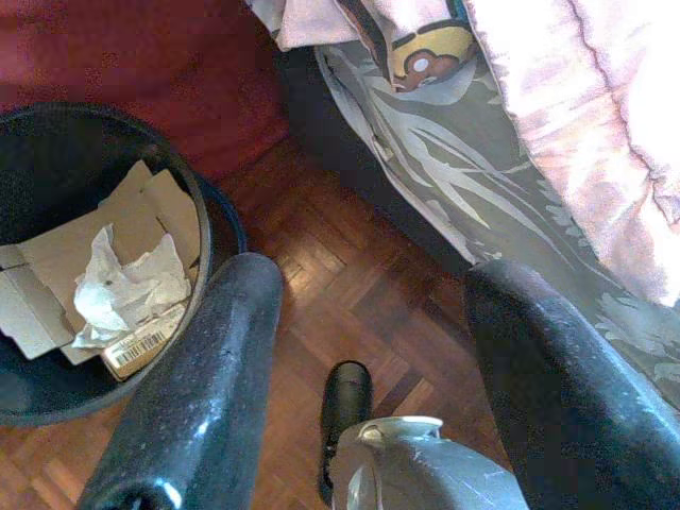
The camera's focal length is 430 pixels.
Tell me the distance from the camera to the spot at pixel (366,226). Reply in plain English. Estimated at 0.696 m.
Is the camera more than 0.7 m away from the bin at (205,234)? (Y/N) N
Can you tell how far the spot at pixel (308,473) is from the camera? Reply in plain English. Close to 0.619 m.
